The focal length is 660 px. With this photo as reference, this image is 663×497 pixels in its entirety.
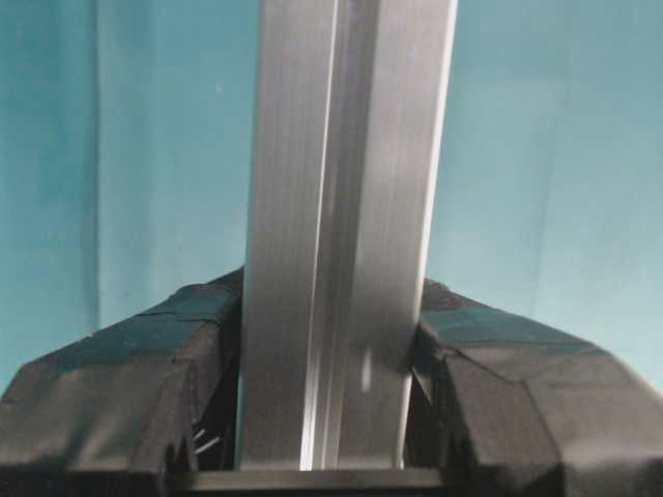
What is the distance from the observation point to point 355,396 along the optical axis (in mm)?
114

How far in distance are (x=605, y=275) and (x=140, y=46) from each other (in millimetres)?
392

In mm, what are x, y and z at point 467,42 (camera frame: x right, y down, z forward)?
(107, -146, 476)

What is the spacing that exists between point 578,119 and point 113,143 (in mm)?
345

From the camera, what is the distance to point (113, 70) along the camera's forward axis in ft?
1.56

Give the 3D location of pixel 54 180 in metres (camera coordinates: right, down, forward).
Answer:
(-0.199, -0.048, 0.493)

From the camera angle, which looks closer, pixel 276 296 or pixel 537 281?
pixel 276 296

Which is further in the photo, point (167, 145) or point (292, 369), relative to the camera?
point (167, 145)

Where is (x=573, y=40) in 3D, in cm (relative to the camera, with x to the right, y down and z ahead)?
(18.4, -14.8, 47.6)

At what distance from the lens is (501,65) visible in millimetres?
480

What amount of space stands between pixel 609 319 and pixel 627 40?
0.21m

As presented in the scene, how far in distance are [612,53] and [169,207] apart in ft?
1.14

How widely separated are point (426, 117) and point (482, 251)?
1.371 feet

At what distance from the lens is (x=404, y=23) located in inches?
4.01

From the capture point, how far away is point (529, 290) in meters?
0.52

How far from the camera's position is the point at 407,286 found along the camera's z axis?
11.0cm

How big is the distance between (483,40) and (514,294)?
194 mm

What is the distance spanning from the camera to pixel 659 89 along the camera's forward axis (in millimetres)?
482

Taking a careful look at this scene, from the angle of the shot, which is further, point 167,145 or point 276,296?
point 167,145

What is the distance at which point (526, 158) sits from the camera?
1.621 ft

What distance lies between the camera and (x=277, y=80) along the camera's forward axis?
10.5 cm
